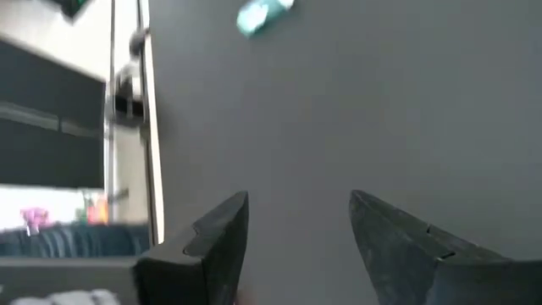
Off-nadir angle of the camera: 36°
